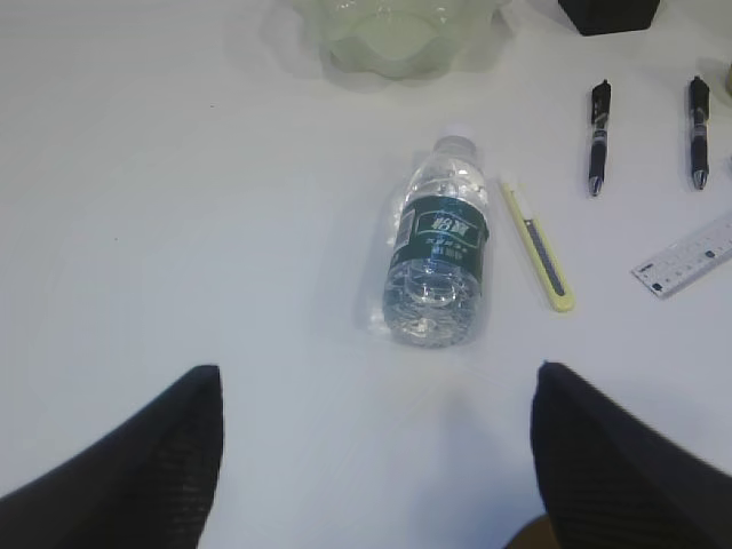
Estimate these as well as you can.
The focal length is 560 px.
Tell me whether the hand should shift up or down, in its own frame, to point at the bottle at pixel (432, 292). down
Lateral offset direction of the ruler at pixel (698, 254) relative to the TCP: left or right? right
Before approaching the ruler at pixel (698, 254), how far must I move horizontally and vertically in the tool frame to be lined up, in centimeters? right: 23.5 centimeters / down: 7.4 centimeters
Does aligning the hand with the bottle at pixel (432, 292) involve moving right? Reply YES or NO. YES
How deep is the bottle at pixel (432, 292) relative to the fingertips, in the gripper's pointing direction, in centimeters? about 20.4 centimeters
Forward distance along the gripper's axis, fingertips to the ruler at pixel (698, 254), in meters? about 0.283 meters
